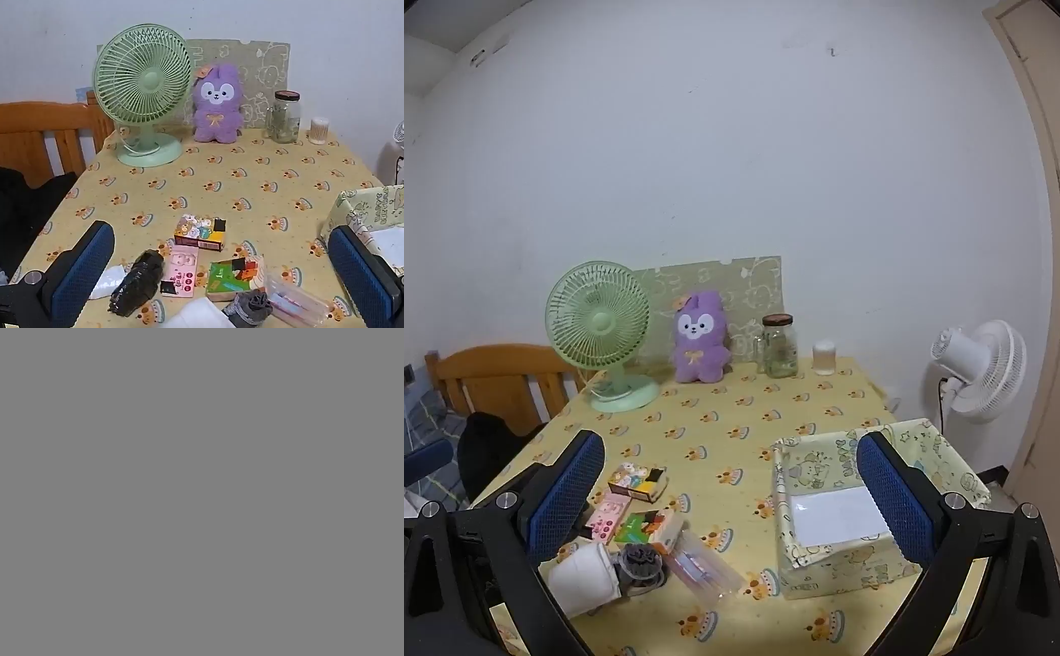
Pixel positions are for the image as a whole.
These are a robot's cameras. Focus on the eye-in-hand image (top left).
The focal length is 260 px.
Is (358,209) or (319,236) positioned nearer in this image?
(358,209)

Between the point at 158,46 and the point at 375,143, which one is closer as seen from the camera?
the point at 158,46

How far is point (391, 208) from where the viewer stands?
33.4 cm

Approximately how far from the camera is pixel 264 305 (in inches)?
9.06

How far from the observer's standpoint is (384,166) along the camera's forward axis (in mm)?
876

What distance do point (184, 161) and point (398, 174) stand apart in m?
0.732

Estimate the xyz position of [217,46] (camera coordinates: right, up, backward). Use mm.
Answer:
(42, 346, -704)

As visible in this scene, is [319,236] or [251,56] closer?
[319,236]

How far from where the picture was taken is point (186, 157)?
2.134 ft

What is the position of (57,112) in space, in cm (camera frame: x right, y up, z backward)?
(-49.7, 16.8, -77.3)

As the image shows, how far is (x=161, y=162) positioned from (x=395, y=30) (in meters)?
0.895

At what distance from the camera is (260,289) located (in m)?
0.265

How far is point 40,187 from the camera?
36.09 inches

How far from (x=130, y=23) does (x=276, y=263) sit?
28.36 inches

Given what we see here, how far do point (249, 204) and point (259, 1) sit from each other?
0.576m

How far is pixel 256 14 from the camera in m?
0.652

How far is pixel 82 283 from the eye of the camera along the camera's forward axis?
0.263ft
